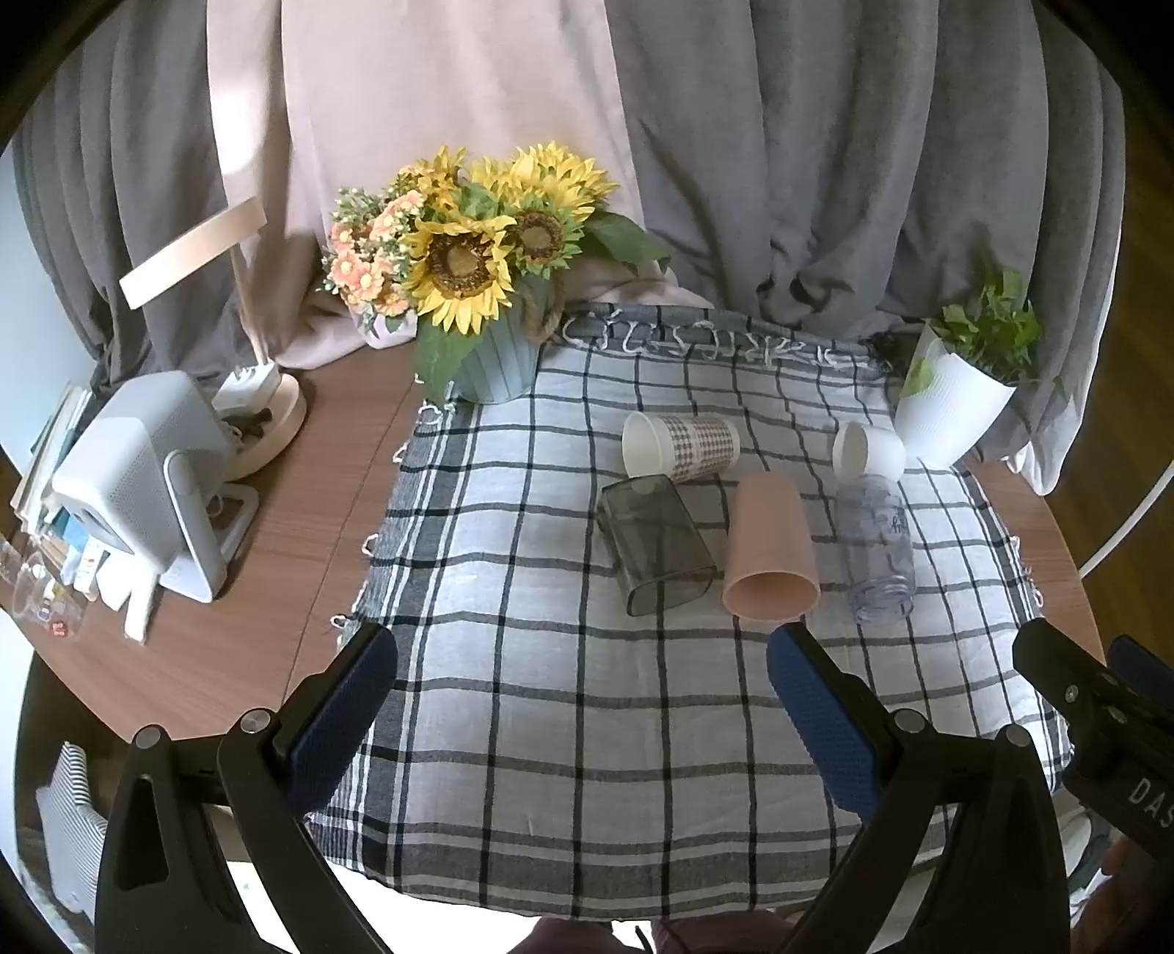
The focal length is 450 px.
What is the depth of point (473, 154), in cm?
38.1
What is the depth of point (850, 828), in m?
0.215
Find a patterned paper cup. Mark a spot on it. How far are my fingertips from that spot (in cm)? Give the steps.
Where the fingertips would meet: pixel (580, 616), depth ≈ 13.1 cm
Patterned paper cup: pixel (682, 448), depth ≈ 37.1 cm
Ahead = object depth - fingertip depth = 37.1 - 13.1 = 24.0 cm
Right of the fingertips ≈ 8.5 cm
Down from the fingertips ≈ -7.6 cm
Straight-line distance = sqrt(ahead^2 + right^2 + down^2) = sqrt(24.0^2 + 8.5^2 + (-7.6)^2) = 26.6 cm
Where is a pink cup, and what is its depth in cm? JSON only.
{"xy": [780, 555], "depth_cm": 29.4}
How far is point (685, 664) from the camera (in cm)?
30.9
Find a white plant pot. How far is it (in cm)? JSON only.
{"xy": [943, 419], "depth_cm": 39.4}
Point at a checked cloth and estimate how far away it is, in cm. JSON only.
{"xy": [569, 756], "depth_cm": 26.7}
